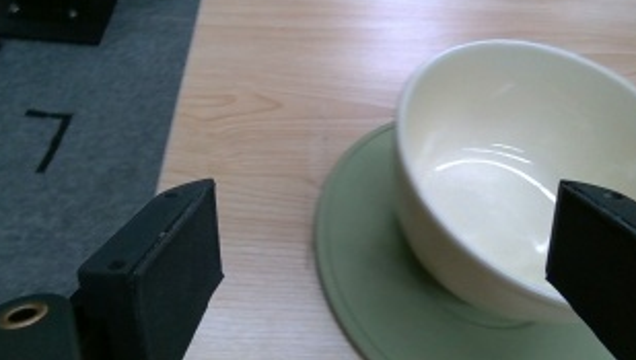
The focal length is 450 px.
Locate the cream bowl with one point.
(527, 171)
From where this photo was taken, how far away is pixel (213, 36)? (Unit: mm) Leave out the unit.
276
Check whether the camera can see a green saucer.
Yes.
